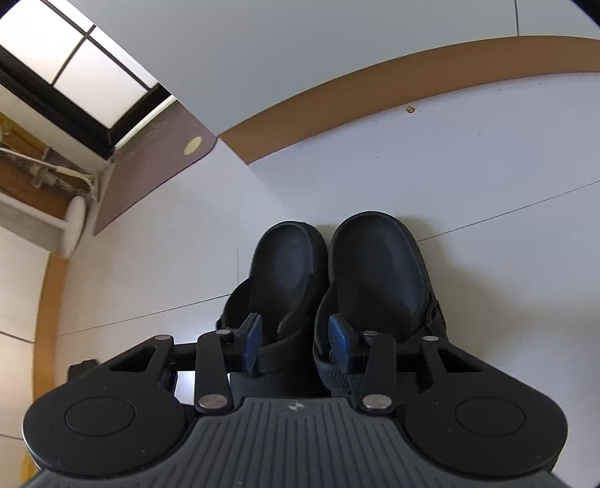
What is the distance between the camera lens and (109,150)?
0.902 meters

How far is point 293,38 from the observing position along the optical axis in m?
0.254

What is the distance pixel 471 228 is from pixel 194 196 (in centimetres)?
47.2

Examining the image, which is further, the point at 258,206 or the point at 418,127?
the point at 258,206

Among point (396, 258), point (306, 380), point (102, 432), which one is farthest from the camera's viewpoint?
point (396, 258)

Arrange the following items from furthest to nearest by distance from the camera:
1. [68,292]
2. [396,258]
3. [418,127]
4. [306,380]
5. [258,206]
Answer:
[68,292]
[258,206]
[418,127]
[396,258]
[306,380]

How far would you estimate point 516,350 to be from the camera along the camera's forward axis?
193 millimetres

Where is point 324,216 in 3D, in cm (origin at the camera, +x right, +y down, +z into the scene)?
(3.5, -4.7, 35.1)

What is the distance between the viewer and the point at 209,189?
493 mm

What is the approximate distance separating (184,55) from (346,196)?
277 millimetres

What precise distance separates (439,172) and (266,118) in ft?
0.825

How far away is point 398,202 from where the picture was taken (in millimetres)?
311

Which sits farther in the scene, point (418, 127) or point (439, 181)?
point (418, 127)

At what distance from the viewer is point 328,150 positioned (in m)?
0.392

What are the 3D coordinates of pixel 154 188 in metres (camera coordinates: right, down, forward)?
(-0.355, -0.163, 0.614)

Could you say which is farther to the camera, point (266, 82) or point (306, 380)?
point (266, 82)

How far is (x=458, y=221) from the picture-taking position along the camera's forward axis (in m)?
0.269

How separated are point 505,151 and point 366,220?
0.217 meters

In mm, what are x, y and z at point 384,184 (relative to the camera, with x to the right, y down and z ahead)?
(109, -86, 328)

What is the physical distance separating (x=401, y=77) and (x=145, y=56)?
33.9 centimetres

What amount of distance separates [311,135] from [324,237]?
184 mm

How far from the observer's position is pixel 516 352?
0.193 meters

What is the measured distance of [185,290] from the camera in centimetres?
42.3
